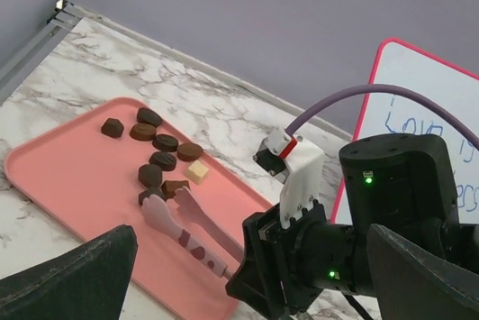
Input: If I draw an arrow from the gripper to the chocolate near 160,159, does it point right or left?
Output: Left.
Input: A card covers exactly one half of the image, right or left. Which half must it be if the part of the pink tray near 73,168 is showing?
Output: Right.
